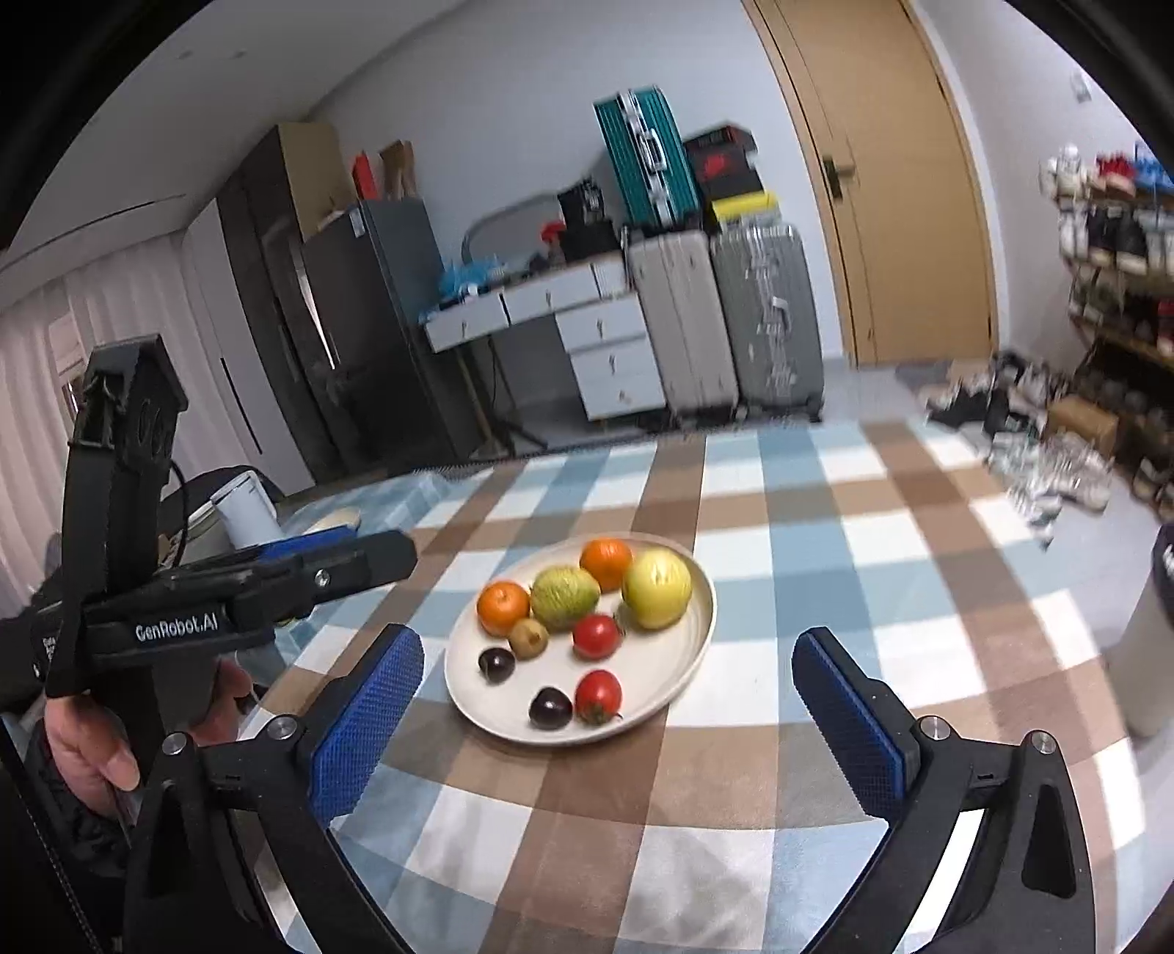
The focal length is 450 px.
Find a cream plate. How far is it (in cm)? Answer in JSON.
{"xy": [654, 667], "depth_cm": 27.7}
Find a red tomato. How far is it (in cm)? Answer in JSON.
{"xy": [596, 693], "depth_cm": 24.3}
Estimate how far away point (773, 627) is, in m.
0.280
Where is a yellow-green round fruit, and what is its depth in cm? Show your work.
Position in the image: (658, 581)
Endpoints: (638, 554), (677, 619)
Apparent size = √((677 - 638)² + (619 - 554)²) = 76 px
Real size ≈ 5.1 cm
Depth = focal length × real size / apparent size = 450 × 5.1 / 76 = 30.2 cm
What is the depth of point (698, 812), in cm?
18.7
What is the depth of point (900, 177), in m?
1.351
